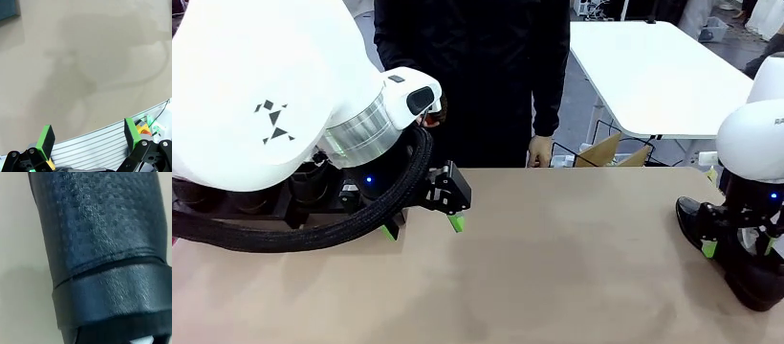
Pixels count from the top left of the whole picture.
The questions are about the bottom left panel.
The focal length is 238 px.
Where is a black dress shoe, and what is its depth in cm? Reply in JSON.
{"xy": [101, 246], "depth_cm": 10.9}
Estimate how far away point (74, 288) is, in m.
0.11
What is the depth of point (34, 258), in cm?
18.5
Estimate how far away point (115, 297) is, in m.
0.10
